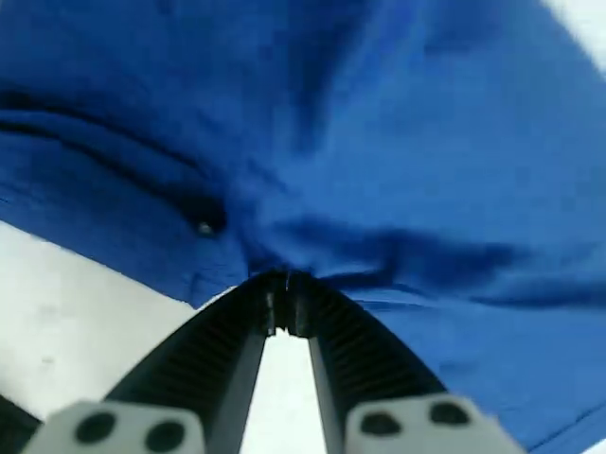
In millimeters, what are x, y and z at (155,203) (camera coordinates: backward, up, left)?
(-181, 10, 66)

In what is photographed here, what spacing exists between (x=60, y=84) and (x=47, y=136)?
0.022 meters

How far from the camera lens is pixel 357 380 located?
9.0 cm

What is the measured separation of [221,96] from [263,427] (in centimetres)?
18.6

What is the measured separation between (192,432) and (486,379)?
194 mm

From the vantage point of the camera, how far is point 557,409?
231mm

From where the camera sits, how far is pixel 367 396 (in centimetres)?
8.5

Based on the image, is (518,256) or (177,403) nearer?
(177,403)

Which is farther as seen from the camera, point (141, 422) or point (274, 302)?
point (274, 302)

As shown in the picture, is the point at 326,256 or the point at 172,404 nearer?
the point at 172,404

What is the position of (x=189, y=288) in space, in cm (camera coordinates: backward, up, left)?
(-19.5, -2.8, 5.6)

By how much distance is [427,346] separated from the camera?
0.213m

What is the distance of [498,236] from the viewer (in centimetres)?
18.7

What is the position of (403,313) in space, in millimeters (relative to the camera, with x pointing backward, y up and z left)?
(-204, -41, -44)

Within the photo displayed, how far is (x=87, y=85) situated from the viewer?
0.164 meters

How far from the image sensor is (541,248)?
0.188 metres

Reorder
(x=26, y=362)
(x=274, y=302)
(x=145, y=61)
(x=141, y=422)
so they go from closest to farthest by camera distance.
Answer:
(x=141, y=422) → (x=274, y=302) → (x=145, y=61) → (x=26, y=362)

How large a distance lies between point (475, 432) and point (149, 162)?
153 mm

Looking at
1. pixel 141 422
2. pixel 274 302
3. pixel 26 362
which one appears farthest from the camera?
pixel 26 362

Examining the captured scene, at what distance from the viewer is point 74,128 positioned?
0.170 metres

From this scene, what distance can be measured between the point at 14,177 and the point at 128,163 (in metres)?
0.047

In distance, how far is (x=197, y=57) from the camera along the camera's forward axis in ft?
0.523

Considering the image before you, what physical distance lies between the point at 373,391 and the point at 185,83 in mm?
130
